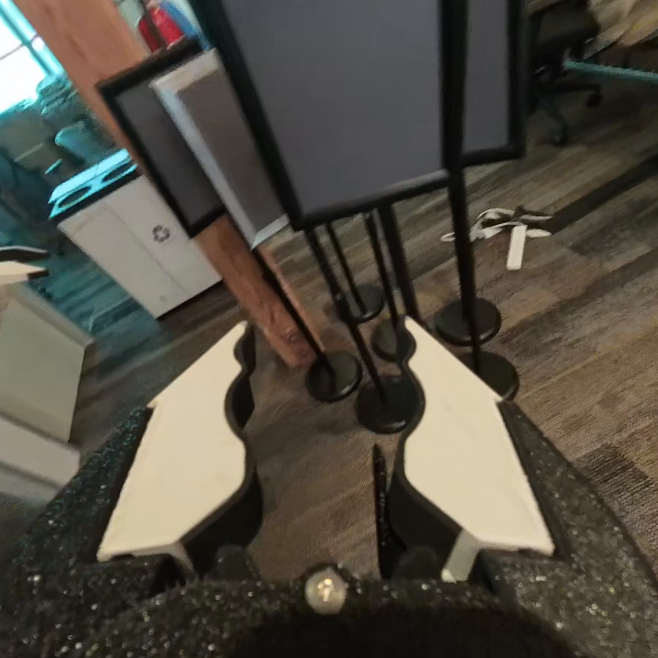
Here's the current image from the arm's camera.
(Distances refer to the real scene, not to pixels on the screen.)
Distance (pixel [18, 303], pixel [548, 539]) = 9.1 ft.
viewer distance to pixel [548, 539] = 0.2 ft.
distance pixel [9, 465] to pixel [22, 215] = 12.6 ft.
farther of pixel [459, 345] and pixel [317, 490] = Pixel [459, 345].
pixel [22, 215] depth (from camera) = 13.5 ft.
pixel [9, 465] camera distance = 4.6 ft.
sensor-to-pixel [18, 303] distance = 7.0 ft.
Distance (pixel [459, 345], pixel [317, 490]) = 2.5 ft.
